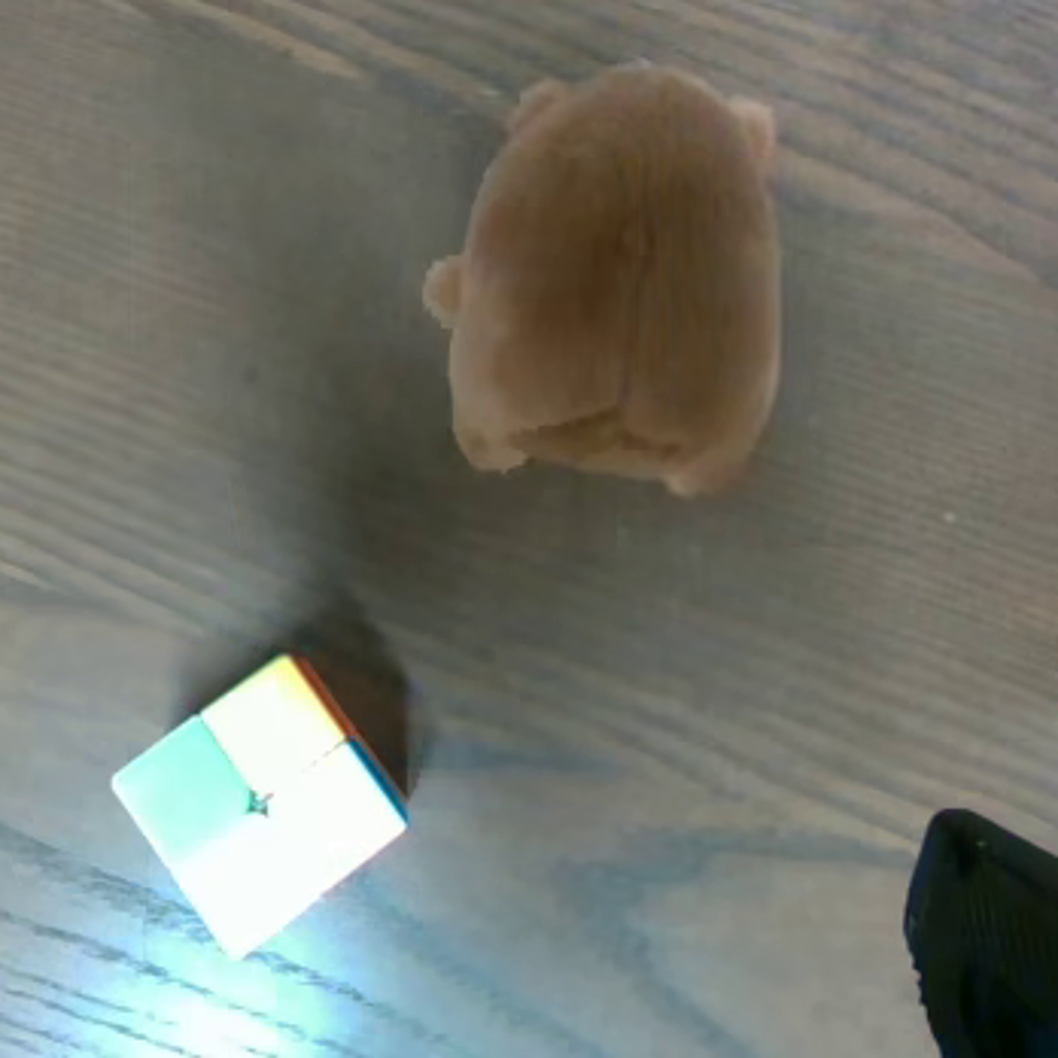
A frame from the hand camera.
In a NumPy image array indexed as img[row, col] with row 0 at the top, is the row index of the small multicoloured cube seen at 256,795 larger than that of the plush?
Yes

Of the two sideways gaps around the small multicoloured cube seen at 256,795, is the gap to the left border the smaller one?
Yes

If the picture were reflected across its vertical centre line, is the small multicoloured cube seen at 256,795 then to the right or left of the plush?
Right

